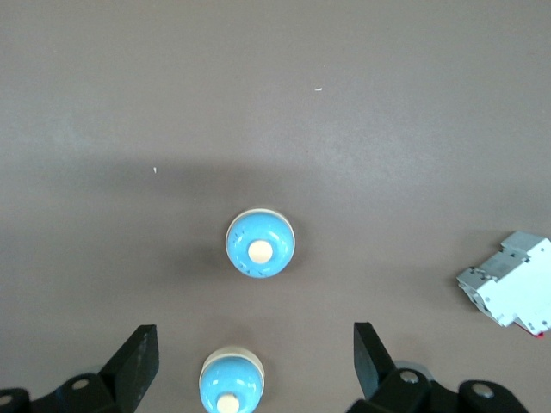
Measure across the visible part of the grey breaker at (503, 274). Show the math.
Physical size ~ 7.7 cm
Edge pixels: (503, 241), (503, 326)
Size in the image = 326 - 241 = 85 px
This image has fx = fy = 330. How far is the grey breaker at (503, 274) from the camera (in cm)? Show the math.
Distance = focal length * physical size / size in the image = 330 * 7.7 / 85 = 29.9 cm
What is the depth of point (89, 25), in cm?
29.4
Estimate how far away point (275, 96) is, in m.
0.30
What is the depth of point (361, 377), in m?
0.14
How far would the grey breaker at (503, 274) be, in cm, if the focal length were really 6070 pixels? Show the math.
Distance = focal length * physical size / size in the image = 6070 * 7.7 / 85 = 549.9 cm
